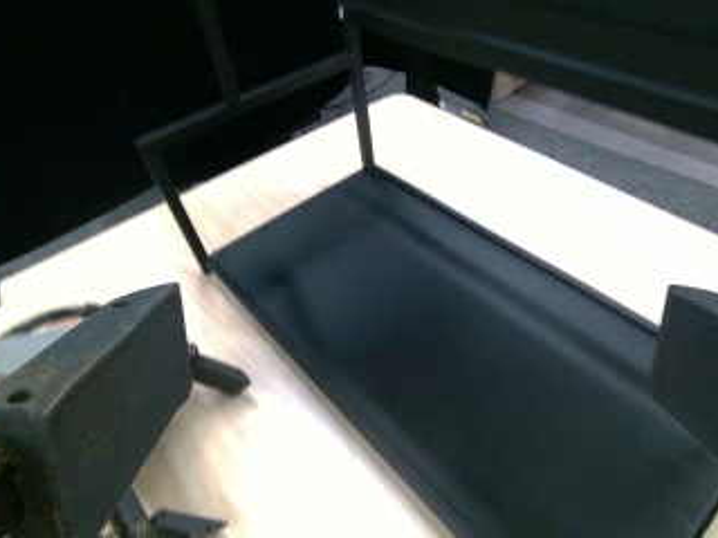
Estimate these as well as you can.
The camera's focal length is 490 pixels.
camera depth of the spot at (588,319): 13.3 inches
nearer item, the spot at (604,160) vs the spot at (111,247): the spot at (111,247)
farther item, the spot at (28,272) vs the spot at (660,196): the spot at (660,196)
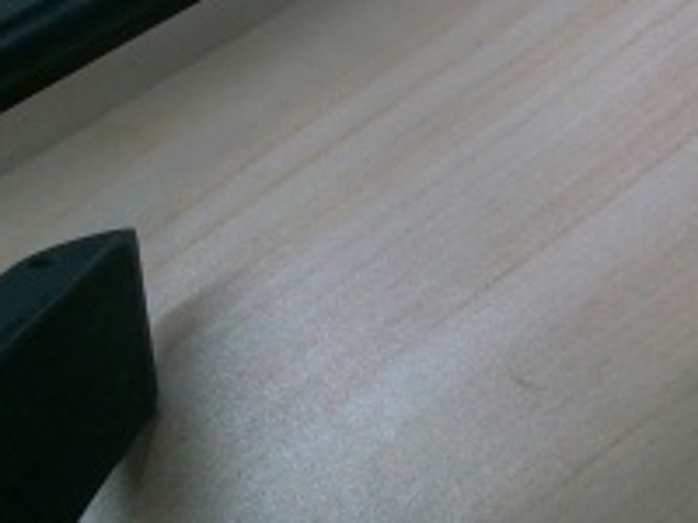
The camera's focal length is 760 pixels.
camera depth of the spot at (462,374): 4.4 inches
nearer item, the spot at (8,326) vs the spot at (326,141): the spot at (8,326)
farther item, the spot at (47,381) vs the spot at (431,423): the spot at (431,423)
